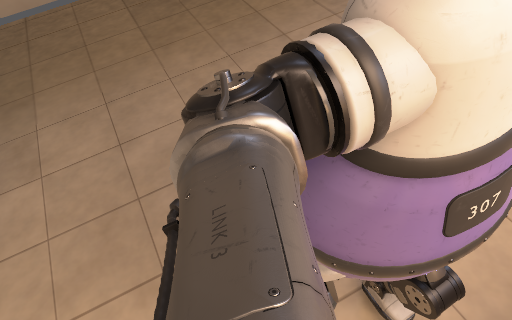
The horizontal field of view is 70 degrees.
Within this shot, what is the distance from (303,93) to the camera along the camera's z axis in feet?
1.099

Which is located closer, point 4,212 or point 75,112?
point 4,212

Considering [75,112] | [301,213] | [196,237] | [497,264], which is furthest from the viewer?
[75,112]

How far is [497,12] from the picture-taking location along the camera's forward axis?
0.315 m

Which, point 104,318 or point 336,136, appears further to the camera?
point 104,318

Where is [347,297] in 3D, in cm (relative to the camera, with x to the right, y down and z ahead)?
(34.4, 51.7, 136.8)

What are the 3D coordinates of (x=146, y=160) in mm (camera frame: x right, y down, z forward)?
(-600, 3, 1995)

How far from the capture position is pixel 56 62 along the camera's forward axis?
2.850 meters

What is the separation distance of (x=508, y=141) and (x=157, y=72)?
2.433 metres

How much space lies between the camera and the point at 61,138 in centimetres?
221.8

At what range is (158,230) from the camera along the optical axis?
1680mm

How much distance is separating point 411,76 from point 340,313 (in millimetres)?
1199

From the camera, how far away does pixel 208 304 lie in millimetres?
131

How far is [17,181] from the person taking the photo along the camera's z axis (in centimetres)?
201.9

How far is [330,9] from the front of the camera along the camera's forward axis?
2.836 m

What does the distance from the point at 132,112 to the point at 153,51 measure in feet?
2.309

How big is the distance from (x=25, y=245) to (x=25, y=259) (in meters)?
0.081

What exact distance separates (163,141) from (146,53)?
102.4cm

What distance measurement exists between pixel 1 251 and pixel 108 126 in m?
0.873

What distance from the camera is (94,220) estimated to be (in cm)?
176.7

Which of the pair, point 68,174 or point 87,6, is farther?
point 87,6

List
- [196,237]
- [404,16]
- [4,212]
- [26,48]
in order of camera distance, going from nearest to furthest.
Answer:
[196,237], [404,16], [4,212], [26,48]

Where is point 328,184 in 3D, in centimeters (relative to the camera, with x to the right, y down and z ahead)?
(9.6, 3.2, 48.2)
